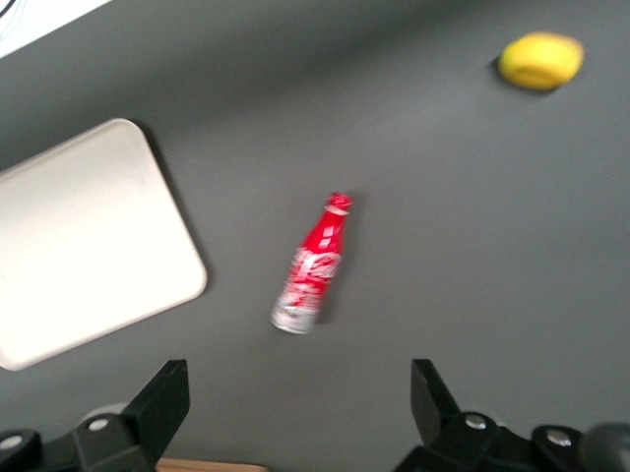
Question: For this image, determine the depth of the bottle at <312, 266>. [millimeters] A rough figure will do. Digits only.
Answer: 461

Question: What distance separates the surface at <360, 29> from the bottle at <312, 266>? [millimeters] A rough figure will do. Digits only.
Answer: 305

Question: Depth to the surface at <360, 29>, please. [millimeters] A rough figure will do. Digits only.
Answer: 476

Question: how far is the surface at <327, 323> from the surface at <45, 211> in real life
[millimeters] A rough figure will do. Digits only.
Answer: 440

Question: How far away from the viewer does the surface at <45, 211> sit? [millimeters] A rough figure will do. Digits only.
Answer: 548

Question: The surface at <35, 440> vs the surface at <609, 47>: is the first one farther from the camera?
Answer: Nope.

